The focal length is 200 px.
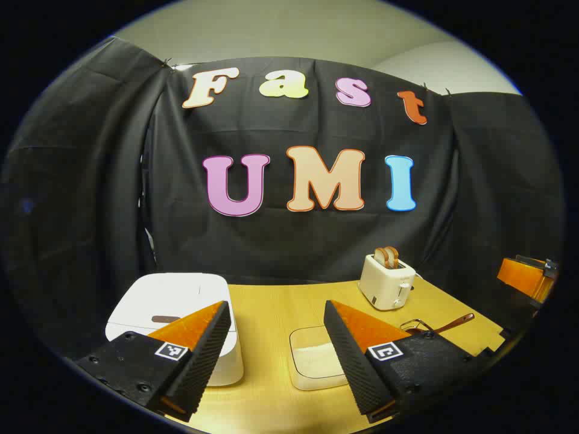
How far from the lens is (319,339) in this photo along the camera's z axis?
0.40 metres

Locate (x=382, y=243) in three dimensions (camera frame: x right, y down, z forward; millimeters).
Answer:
(424, 133, 802)

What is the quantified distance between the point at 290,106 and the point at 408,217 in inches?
29.63

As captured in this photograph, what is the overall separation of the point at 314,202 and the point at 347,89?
25.20 inches

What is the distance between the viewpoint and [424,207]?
0.73 metres

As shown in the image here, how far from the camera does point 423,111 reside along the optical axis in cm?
70.0

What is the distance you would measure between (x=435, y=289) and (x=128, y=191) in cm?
137.3

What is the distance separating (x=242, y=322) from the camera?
0.46 m

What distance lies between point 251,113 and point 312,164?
0.36 meters

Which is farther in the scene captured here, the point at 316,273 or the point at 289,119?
the point at 316,273

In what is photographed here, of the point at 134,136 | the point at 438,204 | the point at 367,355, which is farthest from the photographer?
the point at 438,204

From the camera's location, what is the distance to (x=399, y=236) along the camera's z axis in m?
0.78

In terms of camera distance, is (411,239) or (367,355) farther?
(411,239)

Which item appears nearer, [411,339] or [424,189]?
[411,339]

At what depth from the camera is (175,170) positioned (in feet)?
2.27

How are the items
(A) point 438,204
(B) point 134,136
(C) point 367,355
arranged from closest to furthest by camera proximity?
(C) point 367,355 < (B) point 134,136 < (A) point 438,204

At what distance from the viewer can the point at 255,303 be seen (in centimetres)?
56.8

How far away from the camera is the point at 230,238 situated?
30.87 inches

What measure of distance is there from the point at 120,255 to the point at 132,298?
0.47 metres

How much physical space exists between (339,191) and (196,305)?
2.224 ft

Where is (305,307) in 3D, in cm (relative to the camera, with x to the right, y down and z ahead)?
(5.5, 33.3, 56.0)

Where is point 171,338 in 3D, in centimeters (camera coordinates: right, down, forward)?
(-6.4, 7.6, 7.0)

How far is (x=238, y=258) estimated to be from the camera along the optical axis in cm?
79.6
